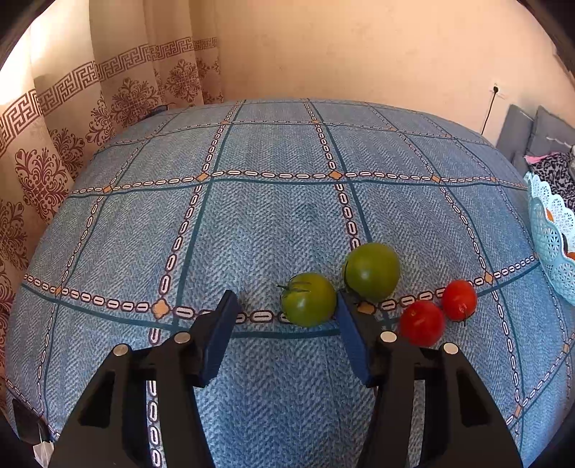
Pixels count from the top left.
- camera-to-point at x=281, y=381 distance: 0.10 meters.
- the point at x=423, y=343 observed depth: 0.09 meters.
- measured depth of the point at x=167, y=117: 0.33 meters.
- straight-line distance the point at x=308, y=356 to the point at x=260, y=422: 0.05 meters.
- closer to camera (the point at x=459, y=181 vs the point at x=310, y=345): The point at x=310, y=345.
